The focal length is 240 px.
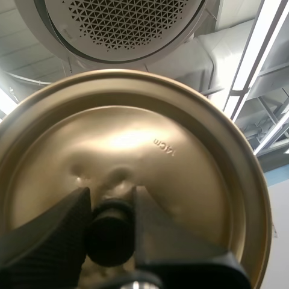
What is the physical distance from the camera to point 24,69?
2.159 m

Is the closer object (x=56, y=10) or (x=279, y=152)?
(x=56, y=10)

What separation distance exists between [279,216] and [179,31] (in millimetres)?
973

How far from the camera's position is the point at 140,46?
1.161 m

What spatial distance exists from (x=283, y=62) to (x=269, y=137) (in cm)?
185.0

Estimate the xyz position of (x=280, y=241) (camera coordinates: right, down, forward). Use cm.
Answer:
(28.0, 20.0, 48.2)

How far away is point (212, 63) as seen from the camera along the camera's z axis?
6.561 ft

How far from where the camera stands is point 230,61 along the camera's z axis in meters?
2.050

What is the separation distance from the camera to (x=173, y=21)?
1095 mm

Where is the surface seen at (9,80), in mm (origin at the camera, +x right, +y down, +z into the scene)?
(-1206, -570, 2055)

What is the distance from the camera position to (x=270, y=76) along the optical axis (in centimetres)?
243.4

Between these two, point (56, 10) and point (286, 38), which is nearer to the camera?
point (56, 10)

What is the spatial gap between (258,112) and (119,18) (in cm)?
340.7

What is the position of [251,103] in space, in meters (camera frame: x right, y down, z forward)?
(1.749, -0.673, 3.832)

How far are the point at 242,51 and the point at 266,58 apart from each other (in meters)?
0.269

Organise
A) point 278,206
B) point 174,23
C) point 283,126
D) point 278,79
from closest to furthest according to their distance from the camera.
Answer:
point 278,206, point 174,23, point 278,79, point 283,126

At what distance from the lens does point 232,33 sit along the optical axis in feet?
6.953

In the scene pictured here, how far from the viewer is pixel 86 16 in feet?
3.085

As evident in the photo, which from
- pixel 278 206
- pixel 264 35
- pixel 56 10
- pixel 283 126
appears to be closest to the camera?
pixel 278 206

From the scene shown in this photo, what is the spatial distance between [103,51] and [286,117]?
3.085 meters

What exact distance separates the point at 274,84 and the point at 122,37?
85.54 inches

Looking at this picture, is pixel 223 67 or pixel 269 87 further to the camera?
pixel 269 87

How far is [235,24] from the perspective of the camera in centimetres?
216.2
